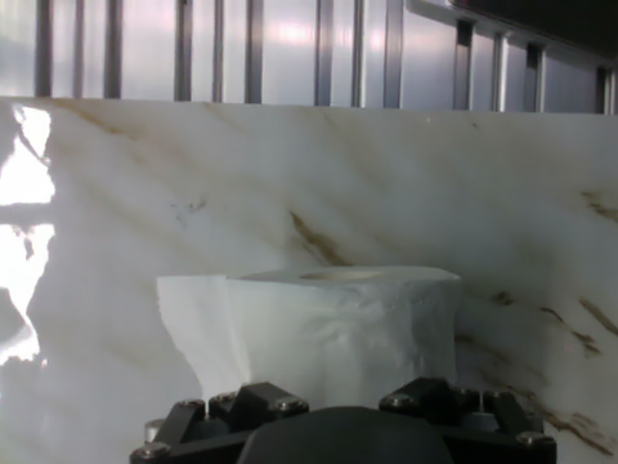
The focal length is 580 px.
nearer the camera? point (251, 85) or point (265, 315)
point (265, 315)
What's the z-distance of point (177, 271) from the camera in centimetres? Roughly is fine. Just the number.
34
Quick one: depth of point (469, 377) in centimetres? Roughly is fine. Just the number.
33
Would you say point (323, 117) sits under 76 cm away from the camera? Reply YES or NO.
YES
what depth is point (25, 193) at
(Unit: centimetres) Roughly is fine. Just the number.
35
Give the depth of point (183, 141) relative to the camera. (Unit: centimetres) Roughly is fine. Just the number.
34
